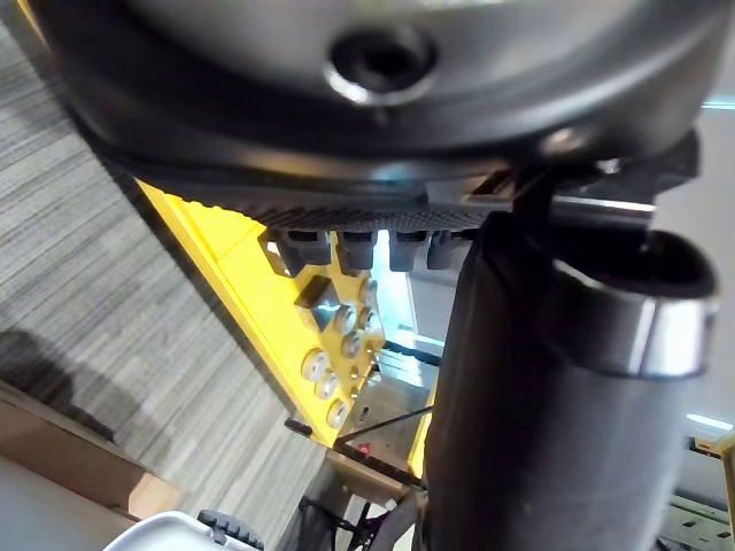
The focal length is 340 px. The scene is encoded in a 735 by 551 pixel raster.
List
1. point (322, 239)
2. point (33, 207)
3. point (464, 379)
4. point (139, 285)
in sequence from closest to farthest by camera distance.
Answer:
point (464, 379) < point (322, 239) < point (33, 207) < point (139, 285)

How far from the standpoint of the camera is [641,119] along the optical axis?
0.151 feet

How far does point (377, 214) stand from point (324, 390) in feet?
3.50

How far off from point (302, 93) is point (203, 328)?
0.99 meters

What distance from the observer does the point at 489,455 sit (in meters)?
0.06

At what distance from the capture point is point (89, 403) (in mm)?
714

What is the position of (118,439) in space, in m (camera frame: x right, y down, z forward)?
(-0.605, 0.325, 0.783)

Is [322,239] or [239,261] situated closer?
[322,239]

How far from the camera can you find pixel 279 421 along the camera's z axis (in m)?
1.30

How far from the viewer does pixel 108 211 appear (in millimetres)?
670

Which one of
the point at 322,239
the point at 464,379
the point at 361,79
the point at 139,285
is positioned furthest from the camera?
the point at 139,285

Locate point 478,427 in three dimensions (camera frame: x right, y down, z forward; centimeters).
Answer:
(1.7, 2.4, 6.3)

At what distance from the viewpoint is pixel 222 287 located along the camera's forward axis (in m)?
0.65

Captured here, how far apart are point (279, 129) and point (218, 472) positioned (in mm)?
1287

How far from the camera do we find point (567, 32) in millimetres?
39

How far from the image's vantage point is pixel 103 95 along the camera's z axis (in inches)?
1.79

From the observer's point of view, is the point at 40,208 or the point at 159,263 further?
the point at 159,263

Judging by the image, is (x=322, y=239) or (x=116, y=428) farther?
(x=116, y=428)

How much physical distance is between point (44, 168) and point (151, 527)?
2.098 feet

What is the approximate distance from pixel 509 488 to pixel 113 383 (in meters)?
0.93

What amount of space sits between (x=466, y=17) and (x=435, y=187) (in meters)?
0.02

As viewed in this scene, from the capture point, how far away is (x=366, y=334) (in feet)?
4.00

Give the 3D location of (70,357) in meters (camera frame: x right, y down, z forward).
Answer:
(-0.612, 0.120, 0.668)
